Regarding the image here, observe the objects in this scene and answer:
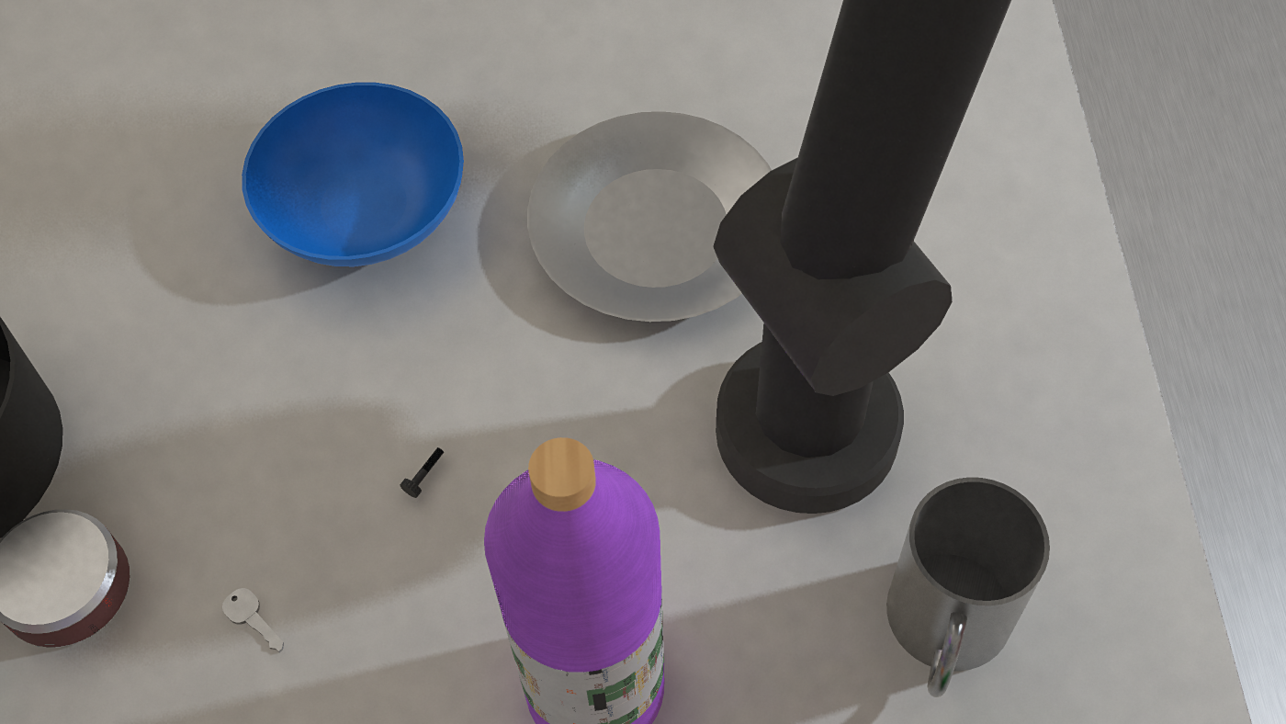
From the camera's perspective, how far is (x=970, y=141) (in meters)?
1.173

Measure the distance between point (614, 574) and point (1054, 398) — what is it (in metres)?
0.448

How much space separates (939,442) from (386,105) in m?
0.484

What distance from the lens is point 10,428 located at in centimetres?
97.5

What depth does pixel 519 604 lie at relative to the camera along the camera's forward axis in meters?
0.743

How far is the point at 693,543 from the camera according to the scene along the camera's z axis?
39.75 inches

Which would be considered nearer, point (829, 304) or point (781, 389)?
point (829, 304)

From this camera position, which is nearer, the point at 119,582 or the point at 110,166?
the point at 119,582

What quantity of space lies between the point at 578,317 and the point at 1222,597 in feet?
3.103

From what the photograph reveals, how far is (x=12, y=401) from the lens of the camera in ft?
3.189

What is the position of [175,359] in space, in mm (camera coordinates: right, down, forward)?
(-334, -2, 1090)

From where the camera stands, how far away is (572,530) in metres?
0.711

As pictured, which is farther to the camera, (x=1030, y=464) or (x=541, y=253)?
(x=541, y=253)

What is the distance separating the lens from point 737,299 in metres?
1.105

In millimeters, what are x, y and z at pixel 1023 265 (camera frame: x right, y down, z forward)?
(278, -70, 1114)

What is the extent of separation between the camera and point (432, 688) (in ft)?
3.162

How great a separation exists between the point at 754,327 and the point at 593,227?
145 millimetres
